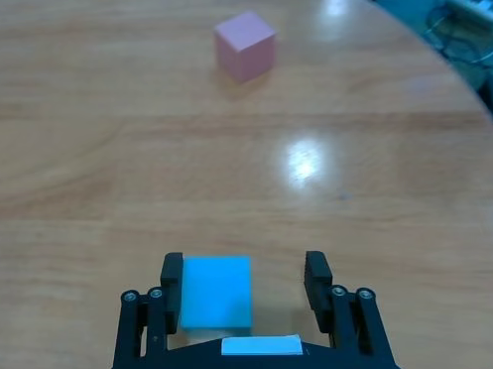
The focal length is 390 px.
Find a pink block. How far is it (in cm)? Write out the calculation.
Location: (246, 40)
Edges: (217, 59), (275, 33)
Size in pixels = sqrt((275 - 217)^2 + (59 - 33)^2) = 64 px
Real size: about 4.5 cm
Distance = focal length * real size / size in pixels = 390 * 4.5 / 64 = 27.4 cm
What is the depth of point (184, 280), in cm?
17.1
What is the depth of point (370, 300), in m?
0.140
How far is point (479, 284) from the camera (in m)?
0.191
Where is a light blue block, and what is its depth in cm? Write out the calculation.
Location: (217, 283)
Edges: (216, 257), (216, 328)
Size in pixels = 328 - 257 = 71 px
Real size: about 3.0 cm
Distance = focal length * real size / size in pixels = 390 * 3.0 / 71 = 16.5 cm
